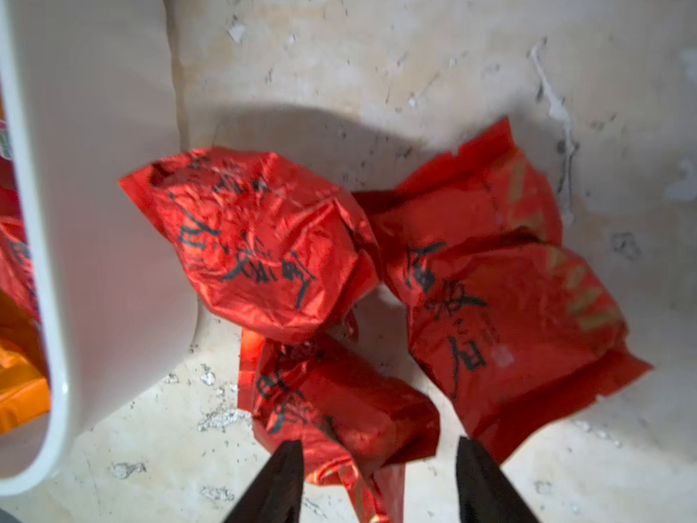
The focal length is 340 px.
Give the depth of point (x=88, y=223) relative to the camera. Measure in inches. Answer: 4.0 in.
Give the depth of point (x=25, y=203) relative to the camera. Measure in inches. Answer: 3.5 in.
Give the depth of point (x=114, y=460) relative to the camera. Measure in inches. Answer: 7.5 in.
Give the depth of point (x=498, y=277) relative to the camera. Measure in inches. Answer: 3.8 in.
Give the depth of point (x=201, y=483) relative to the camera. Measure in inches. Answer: 6.8 in.
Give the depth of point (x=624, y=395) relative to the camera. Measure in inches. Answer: 4.3 in.
